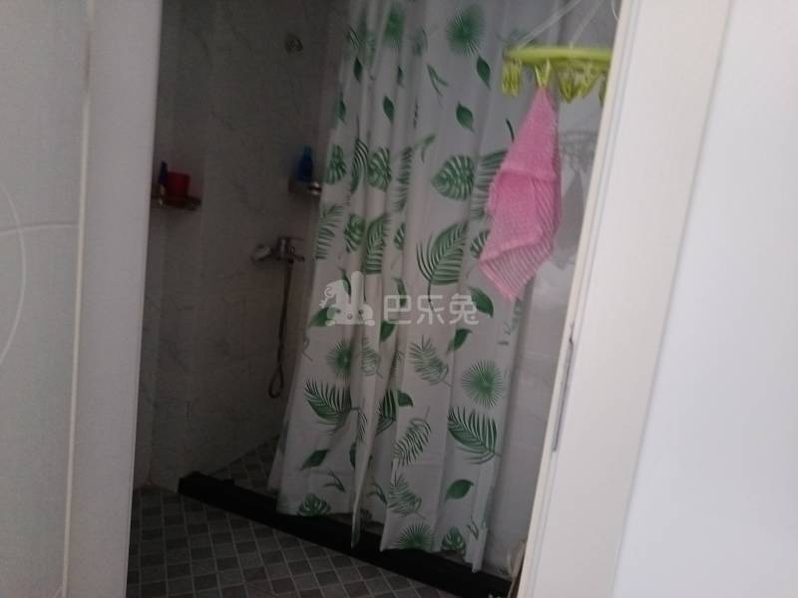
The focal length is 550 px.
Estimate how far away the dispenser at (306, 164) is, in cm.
254.3
